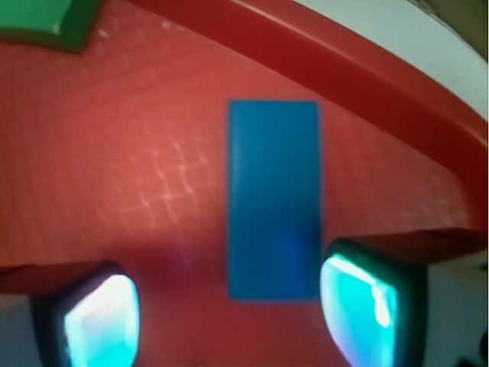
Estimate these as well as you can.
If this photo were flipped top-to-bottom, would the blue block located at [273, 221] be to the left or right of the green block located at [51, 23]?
Right.
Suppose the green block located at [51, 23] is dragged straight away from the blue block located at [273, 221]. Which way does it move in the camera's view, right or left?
Left.
